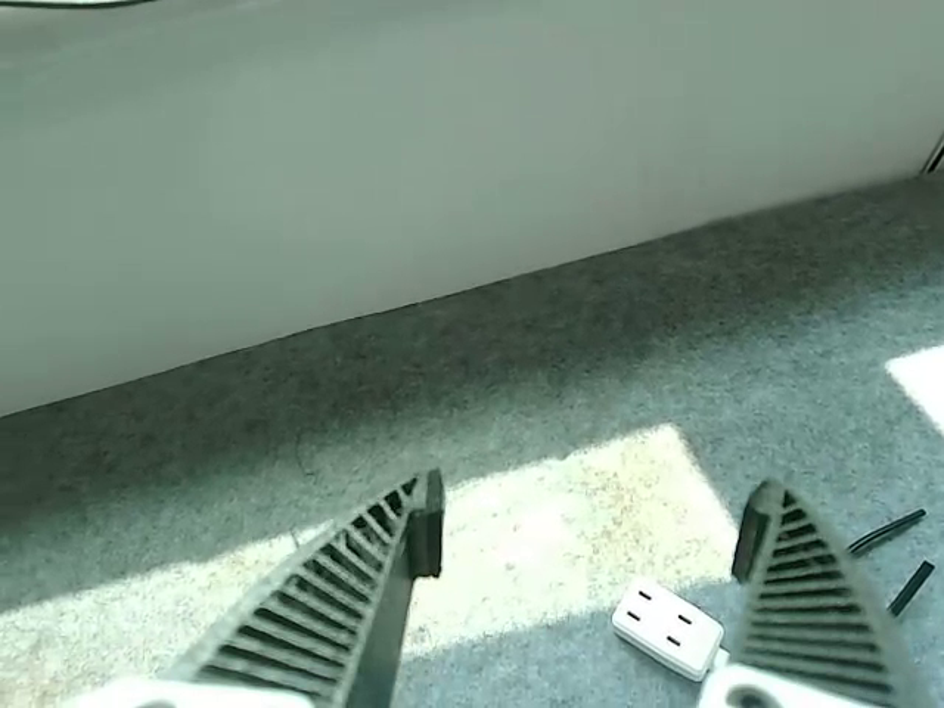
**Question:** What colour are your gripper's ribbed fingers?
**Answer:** Dark grey or black

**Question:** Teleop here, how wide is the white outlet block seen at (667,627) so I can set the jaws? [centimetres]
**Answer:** 3.0

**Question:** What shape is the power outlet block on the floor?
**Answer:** It is a rectangular block with rounded corners.

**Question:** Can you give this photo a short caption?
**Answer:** Gripper above a sunlit carpet

